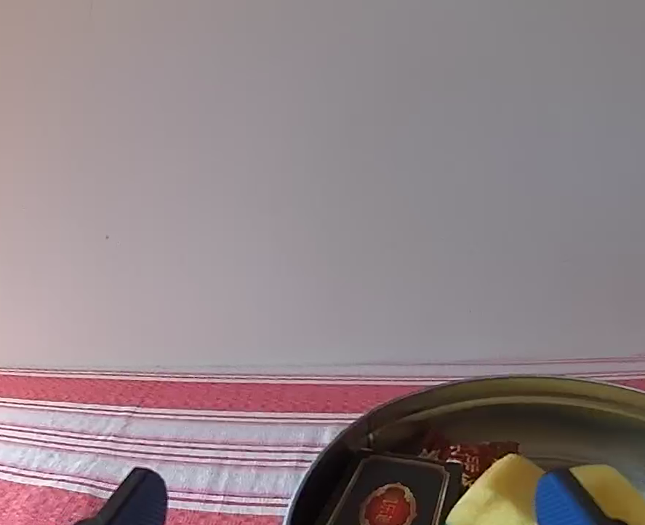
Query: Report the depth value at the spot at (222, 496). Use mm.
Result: 266
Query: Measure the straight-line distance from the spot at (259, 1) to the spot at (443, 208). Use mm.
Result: 274
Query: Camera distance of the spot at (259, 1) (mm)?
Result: 379
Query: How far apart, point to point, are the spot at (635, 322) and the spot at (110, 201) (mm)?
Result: 610
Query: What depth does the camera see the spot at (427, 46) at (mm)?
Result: 396
